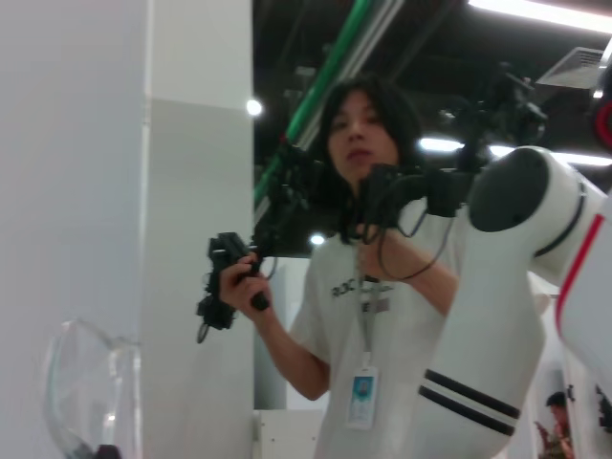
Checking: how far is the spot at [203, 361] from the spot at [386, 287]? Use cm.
Close to 93.9cm.

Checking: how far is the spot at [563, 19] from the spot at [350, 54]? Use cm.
Close to 196.4cm.

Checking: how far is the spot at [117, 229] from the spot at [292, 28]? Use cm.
Close to 530.0cm.

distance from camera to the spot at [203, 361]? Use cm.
Close to 184.0cm.

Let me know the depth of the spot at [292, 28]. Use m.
The depth is 5.670m.

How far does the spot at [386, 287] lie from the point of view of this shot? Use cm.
Depth: 108.5cm.

